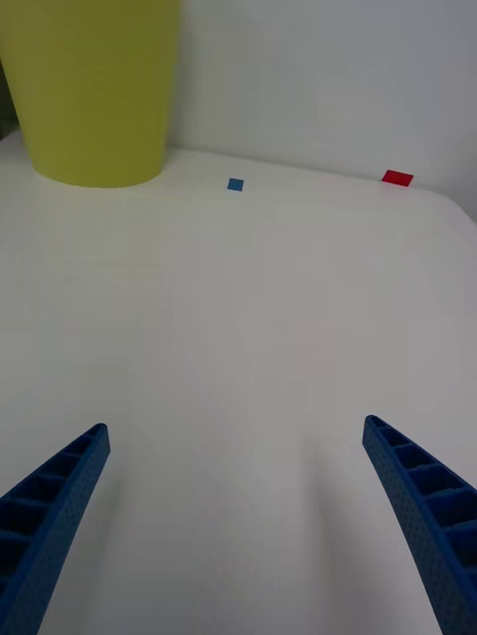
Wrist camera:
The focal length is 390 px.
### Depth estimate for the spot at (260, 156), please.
0.582m

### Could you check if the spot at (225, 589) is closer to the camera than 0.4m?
yep

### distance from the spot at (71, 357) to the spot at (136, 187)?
0.273m

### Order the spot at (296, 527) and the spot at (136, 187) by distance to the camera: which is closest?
the spot at (296, 527)

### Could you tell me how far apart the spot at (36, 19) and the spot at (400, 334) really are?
0.401m

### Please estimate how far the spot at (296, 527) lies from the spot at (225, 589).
0.044m

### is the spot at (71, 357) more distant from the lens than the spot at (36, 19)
nope

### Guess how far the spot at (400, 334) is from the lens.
0.317m

